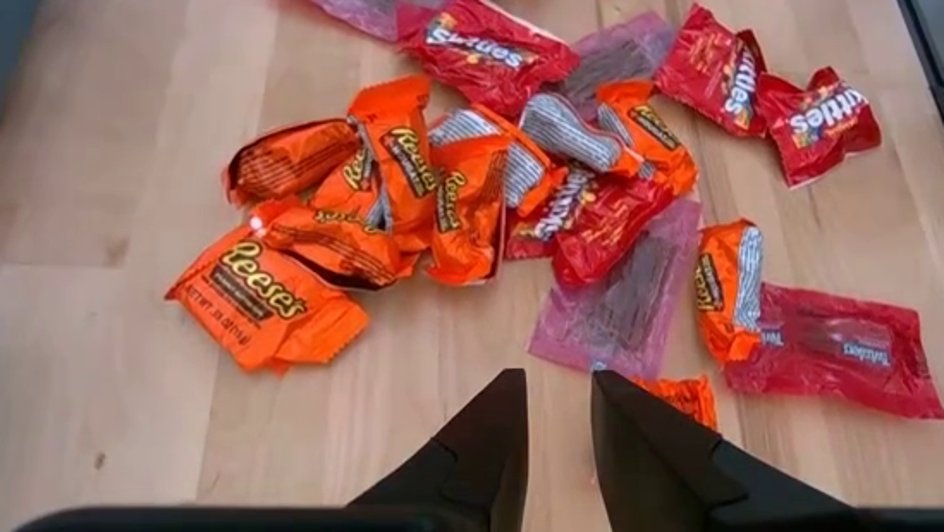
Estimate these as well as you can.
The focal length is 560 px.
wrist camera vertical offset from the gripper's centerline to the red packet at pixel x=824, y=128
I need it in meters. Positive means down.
-0.039
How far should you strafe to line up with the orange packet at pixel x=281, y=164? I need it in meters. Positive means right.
-0.119
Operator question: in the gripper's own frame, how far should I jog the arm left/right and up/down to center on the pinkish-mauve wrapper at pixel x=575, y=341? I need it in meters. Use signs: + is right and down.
0.017, 0.054
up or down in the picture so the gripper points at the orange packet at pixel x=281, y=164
up
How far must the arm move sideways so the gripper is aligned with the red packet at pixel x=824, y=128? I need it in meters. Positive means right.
0.166
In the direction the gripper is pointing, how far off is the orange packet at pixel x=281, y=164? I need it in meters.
0.163
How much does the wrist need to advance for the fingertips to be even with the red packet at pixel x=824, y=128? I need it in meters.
0.238
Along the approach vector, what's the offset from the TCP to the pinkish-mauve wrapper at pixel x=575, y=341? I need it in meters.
0.144
